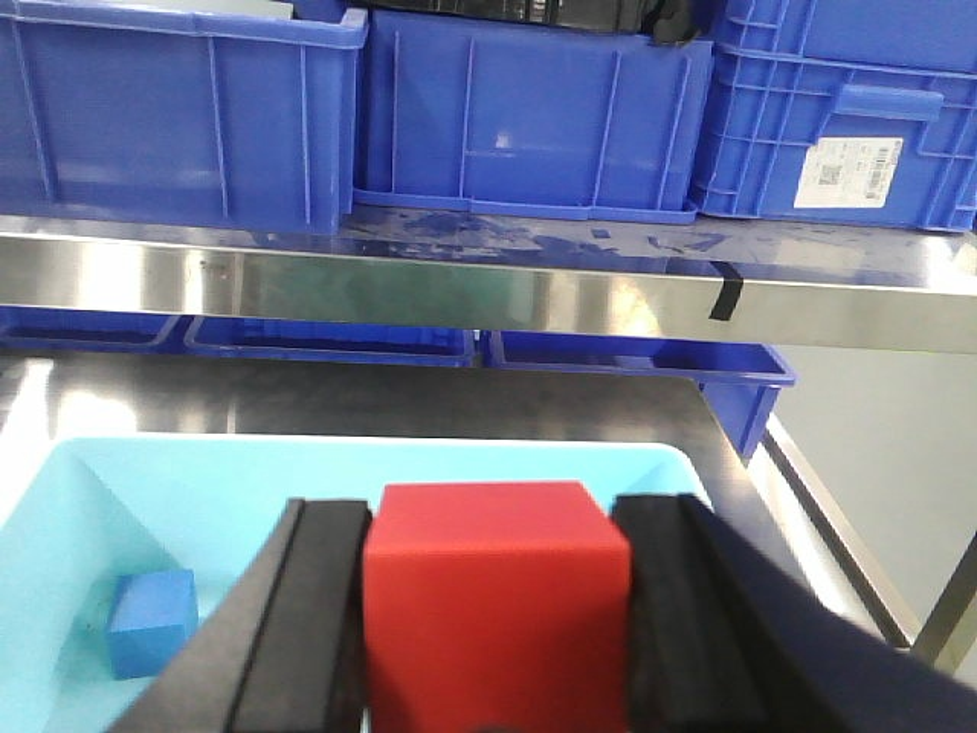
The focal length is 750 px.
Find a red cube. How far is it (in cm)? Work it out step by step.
Location: (496, 584)
Edges: (365, 607), (626, 607)
Apparent size = 626 − 365 = 261 px
Physical size ≈ 3.2 cm
Distance from the camera = focal length × physical size ÷ apparent size = 750 × 3.2 ÷ 261 = 9.2 cm
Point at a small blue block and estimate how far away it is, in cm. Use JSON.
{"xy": [154, 610], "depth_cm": 36.6}
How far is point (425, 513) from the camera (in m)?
0.101
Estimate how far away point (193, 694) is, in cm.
7.2
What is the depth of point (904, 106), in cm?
74.4
